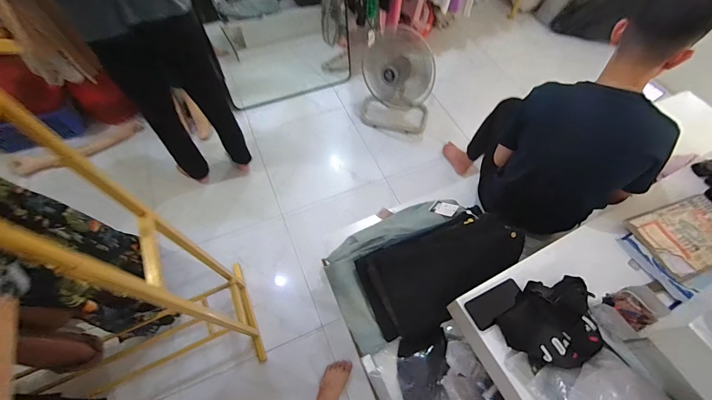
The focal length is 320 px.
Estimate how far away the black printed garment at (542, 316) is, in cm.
79.1
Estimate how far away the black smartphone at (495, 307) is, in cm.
85.0
